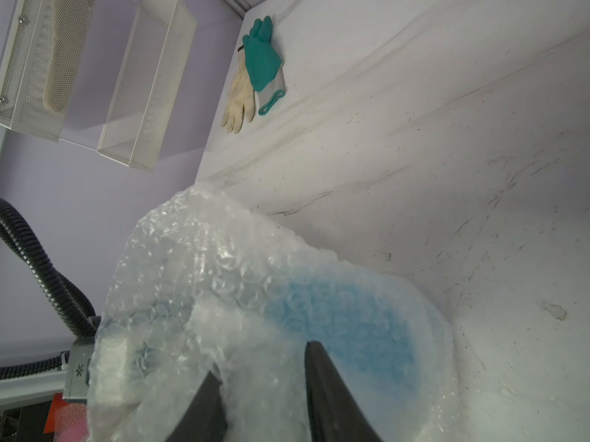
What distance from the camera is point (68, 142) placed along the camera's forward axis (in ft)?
1.609

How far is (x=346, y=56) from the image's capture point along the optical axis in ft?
1.295

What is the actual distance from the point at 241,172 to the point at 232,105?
0.581ft

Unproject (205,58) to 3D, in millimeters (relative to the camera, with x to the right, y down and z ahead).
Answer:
(-246, -413, 644)

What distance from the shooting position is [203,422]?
59mm

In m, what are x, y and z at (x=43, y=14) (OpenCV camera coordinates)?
(-0.384, -0.294, 0.332)

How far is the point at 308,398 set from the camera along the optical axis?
8.6cm

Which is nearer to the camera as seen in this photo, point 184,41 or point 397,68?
point 397,68

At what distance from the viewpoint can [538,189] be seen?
23.3 cm

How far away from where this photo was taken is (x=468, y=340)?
24.3 centimetres

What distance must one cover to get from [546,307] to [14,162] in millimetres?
818

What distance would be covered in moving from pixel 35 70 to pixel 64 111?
65mm

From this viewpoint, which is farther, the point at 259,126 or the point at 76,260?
the point at 76,260

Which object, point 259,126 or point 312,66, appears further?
point 259,126

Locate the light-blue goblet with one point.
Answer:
(352, 329)

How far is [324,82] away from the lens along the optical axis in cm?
41.5

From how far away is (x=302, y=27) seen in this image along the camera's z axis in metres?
0.479

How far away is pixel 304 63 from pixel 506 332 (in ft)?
1.477
